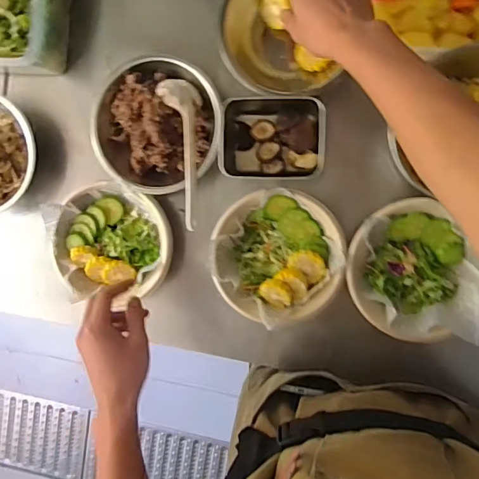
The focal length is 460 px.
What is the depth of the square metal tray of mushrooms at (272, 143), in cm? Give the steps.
Edge pixels: (219, 138), (325, 138)
Actual size parallel to the image plane ≈ 15.0 cm
Size in pixels = 325 - 219 = 106 px
Distance from the camera = focal length · actual size / size in pixels = 460 · 15.0 / 106 = 65.1 cm
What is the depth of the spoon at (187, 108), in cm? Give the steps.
Edge pixels: (160, 81), (193, 230)
Actual size parallel to the image plane ≈ 21.1 cm
Size in pixels = √((193 - 160)² + (230 - 81)²) = 153 px
Distance from the camera = focal length · actual size / size in pixels = 460 · 21.1 / 153 = 63.4 cm
